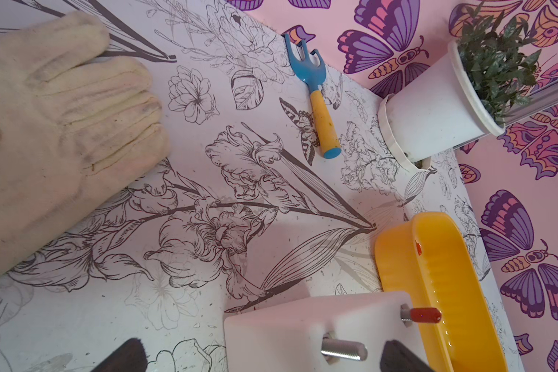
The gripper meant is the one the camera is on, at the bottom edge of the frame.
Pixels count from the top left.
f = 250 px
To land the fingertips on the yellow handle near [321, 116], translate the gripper 0.083 m right, 0.047 m up and 0.315 m forward.
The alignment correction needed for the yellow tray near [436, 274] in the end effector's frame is 0.288 m right and 0.182 m down.
